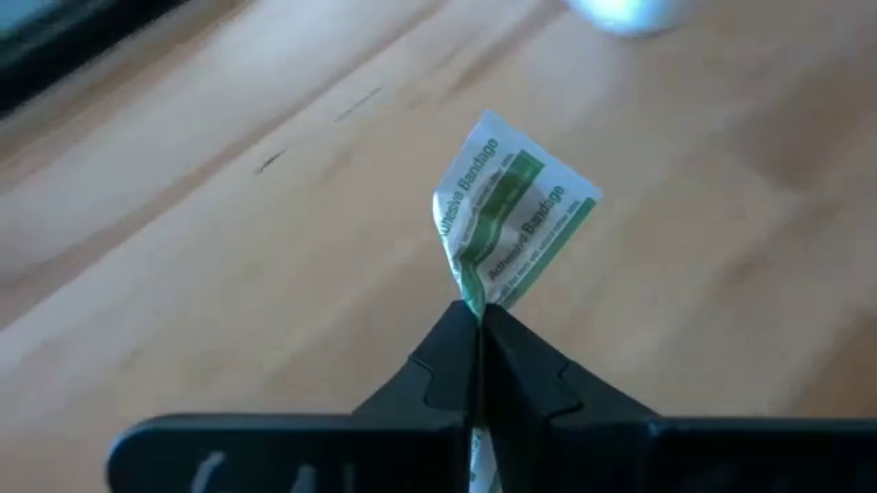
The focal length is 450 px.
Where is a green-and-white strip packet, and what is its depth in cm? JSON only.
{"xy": [513, 200], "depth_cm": 10.2}
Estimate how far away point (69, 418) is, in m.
0.16
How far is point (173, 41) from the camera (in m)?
0.21
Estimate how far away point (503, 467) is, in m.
0.08
